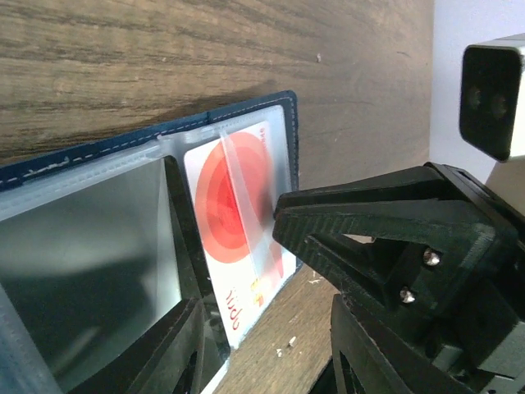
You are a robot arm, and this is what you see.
- From the tips of the fingers, how far forward along the approach axis is the blue card holder at (97, 215)?
- 0.7 centimeters
- Work out how much the end effector should move sideways and vertically to point at the blue card holder at (97, 215).
- left 4.8 centimeters and up 3.0 centimeters
